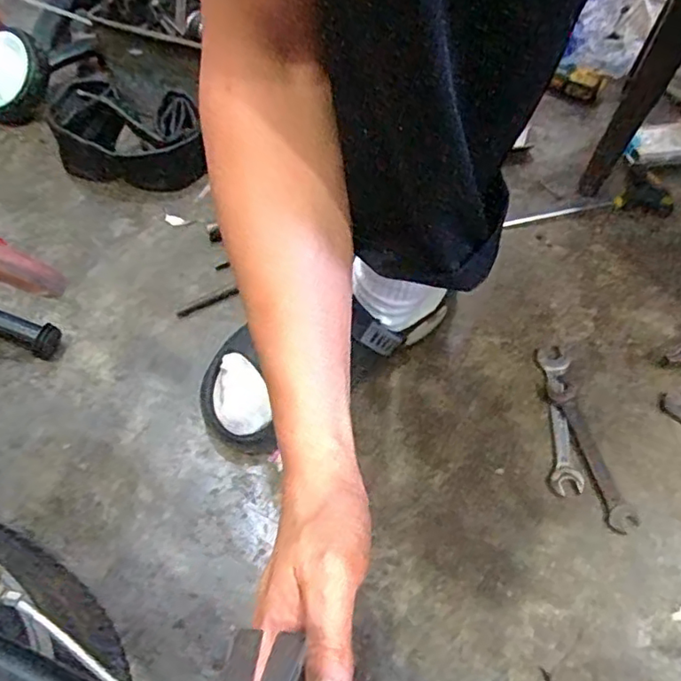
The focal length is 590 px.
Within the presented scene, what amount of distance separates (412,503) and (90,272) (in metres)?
0.415

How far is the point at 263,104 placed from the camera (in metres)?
0.332

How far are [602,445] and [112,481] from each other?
16.91 inches

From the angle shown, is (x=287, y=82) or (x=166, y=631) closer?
(x=287, y=82)

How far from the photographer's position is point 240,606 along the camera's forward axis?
443 mm

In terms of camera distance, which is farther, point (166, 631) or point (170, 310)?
point (170, 310)

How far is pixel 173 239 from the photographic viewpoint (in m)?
0.668

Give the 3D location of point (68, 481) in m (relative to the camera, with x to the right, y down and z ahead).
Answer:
(-0.233, 0.122, 0.505)

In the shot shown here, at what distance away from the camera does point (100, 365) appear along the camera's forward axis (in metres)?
0.573

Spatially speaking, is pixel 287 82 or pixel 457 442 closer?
pixel 287 82

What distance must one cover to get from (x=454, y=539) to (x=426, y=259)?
0.785 ft

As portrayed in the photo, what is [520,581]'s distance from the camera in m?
0.457

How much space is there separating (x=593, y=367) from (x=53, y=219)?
0.605 metres

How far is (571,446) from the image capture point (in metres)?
0.514

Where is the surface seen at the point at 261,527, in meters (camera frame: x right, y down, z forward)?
(-0.065, 0.154, 0.481)

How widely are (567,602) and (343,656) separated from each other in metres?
0.254

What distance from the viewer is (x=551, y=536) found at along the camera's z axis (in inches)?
18.75

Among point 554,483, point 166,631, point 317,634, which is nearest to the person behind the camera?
point 317,634

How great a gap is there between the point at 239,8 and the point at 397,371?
1.112ft

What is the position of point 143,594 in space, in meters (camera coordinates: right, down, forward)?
(-0.152, 0.196, 0.447)

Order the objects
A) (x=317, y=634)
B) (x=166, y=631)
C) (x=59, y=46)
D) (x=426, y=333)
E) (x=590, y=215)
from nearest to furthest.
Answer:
(x=317, y=634) < (x=166, y=631) < (x=426, y=333) < (x=590, y=215) < (x=59, y=46)

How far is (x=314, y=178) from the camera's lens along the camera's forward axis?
347 mm

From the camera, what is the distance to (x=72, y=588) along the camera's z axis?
35.7 centimetres
